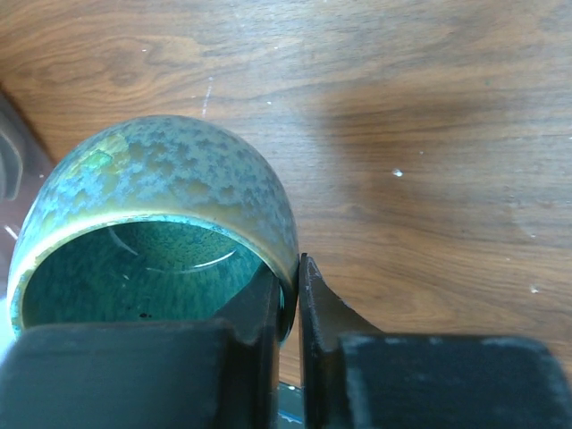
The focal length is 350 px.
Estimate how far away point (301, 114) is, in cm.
24.8
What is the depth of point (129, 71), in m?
0.299
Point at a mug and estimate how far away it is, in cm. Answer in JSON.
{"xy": [159, 216], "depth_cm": 9.7}
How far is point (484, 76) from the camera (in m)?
0.190
